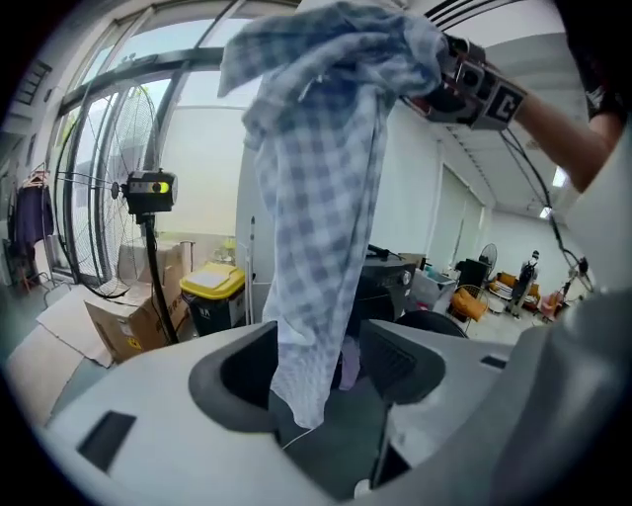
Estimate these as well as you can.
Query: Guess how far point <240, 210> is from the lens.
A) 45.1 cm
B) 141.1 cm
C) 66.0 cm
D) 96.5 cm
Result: D
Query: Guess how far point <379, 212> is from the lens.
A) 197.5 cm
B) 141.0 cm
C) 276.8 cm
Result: B
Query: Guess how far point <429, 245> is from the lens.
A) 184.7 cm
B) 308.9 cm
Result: A
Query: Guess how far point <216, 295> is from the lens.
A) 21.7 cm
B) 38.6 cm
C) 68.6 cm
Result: C
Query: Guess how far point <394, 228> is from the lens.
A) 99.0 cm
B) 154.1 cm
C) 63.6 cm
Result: B
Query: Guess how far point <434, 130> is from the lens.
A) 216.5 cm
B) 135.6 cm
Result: B
